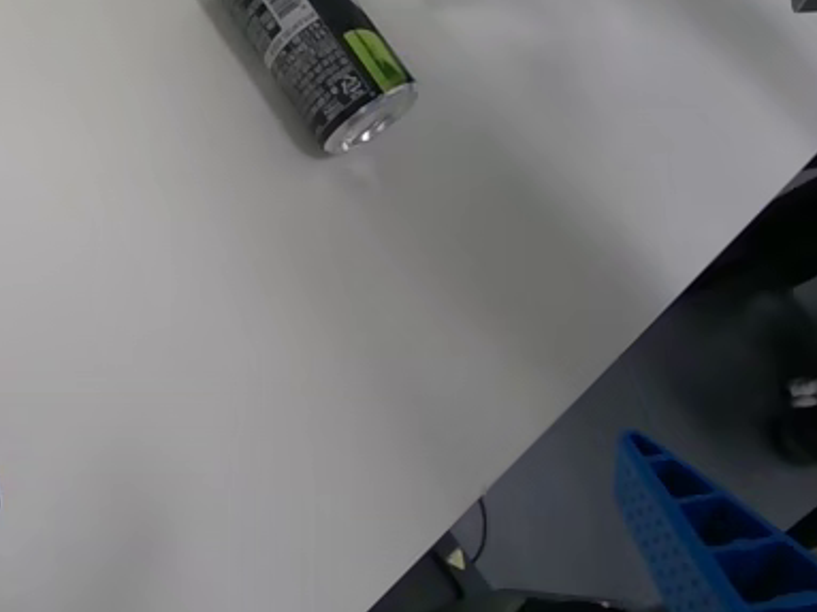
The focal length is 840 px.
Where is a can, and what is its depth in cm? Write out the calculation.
Location: (338, 73)
Opposite edges: (265, 62), (353, 1)
Size in pixels = sqrt((353 - 265)^2 + (62 - 1)^2) = 107 px
Real size ≈ 4.8 cm
Distance = focal length * real size / size in pixels = 840 * 4.8 / 107 = 37.7 cm
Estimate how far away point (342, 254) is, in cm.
37.9
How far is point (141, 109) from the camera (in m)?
0.373
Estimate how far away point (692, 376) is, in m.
1.666
